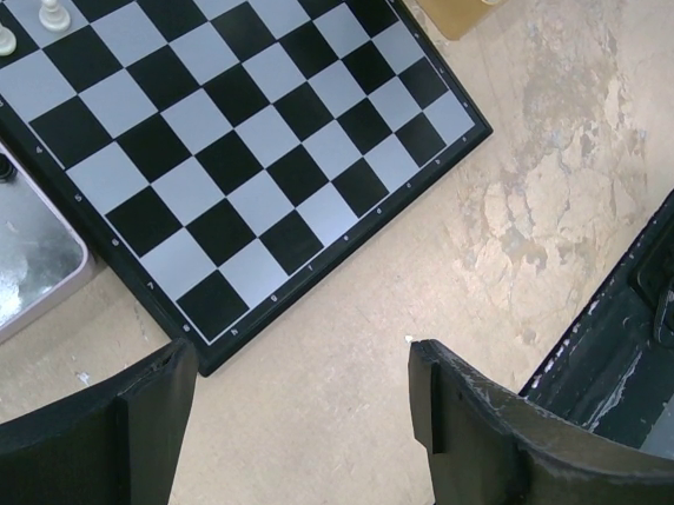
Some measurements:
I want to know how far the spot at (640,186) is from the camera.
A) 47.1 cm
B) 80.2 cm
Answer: A
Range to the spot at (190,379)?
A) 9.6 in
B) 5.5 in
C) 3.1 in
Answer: B
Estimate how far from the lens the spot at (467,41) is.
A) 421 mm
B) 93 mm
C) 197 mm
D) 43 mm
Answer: A
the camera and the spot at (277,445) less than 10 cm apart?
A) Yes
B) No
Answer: B
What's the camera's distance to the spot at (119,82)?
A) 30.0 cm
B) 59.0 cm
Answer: A
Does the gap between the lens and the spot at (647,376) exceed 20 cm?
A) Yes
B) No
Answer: A
